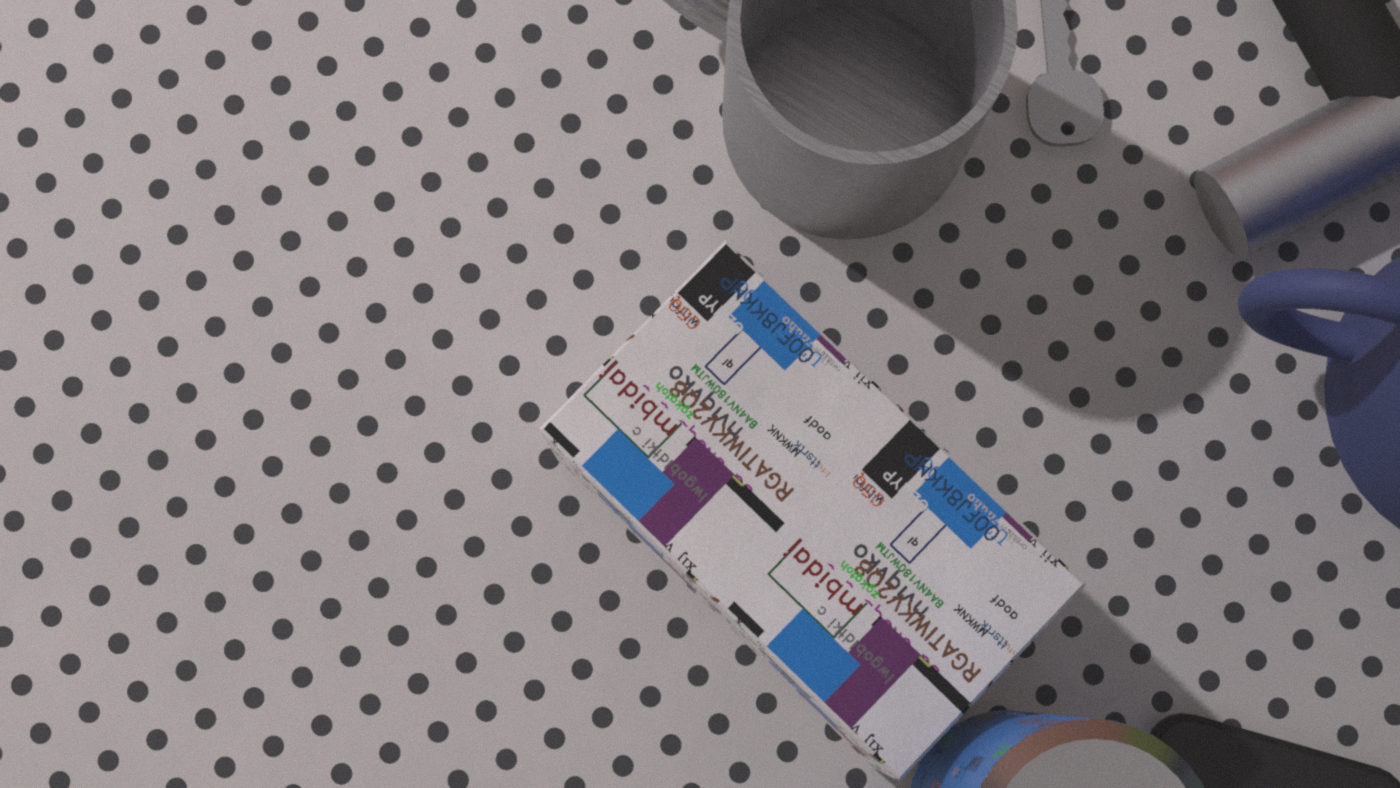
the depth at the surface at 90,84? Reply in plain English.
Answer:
The surface at 90,84 has a depth from the camera of 61.4 cm.
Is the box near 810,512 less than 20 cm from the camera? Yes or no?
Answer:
No.
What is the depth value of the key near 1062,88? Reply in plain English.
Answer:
The photo places the key near 1062,88 at a depth of 61.1 cm.
